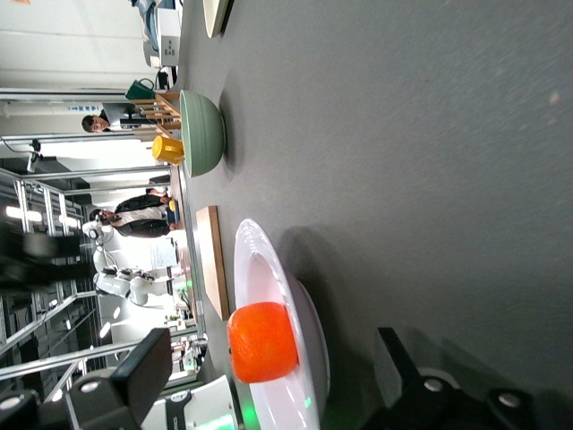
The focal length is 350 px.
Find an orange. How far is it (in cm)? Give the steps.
Position in the image: (260, 331)
Opposite edges: (253, 305), (269, 380)
Apparent size = √((269 − 253)² + (380 − 305)²) = 77 px
Actual size ≈ 6.4 cm
Depth = focal length × actual size / apparent size = 350 × 6.4 / 77 = 29.1 cm
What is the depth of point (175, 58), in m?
1.18
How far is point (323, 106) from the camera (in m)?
0.22
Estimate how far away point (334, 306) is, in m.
0.24
